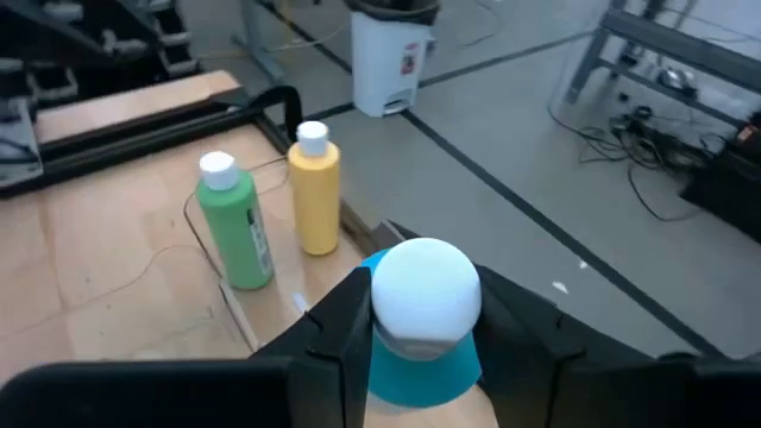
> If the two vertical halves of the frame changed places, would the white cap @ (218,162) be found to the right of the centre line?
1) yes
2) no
1)
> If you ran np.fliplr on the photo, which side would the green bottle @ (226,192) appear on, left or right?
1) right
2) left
1)
